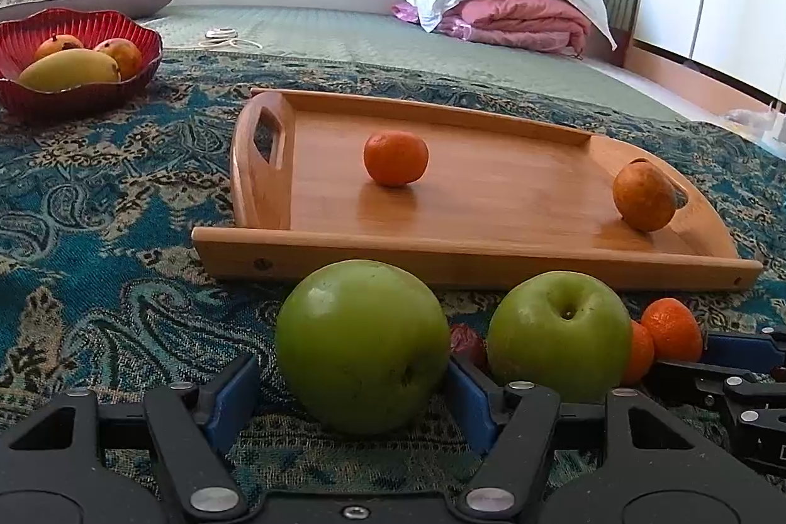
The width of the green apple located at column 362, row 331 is 5.2 centimeters.
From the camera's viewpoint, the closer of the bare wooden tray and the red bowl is the bare wooden tray.
